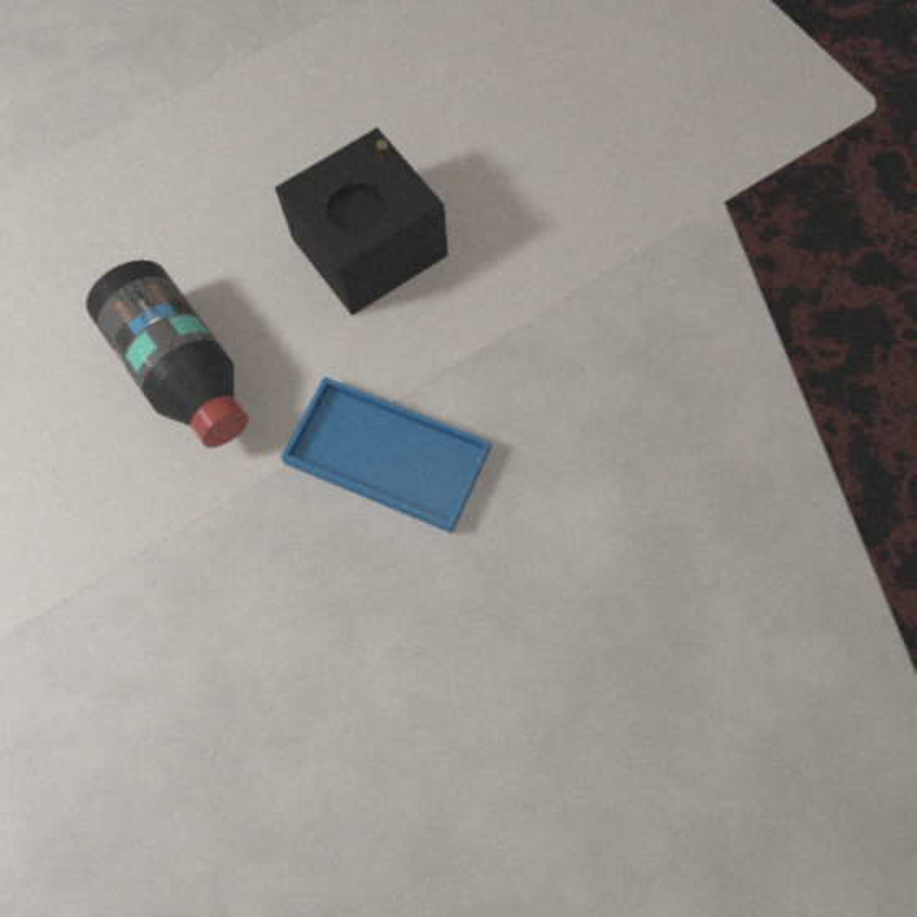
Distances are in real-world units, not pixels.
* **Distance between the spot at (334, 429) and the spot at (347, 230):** 4.8 inches
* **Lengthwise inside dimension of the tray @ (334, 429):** 4.1 inches
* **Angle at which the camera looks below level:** 69°
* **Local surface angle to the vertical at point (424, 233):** 0°
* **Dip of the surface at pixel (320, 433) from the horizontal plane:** 0°
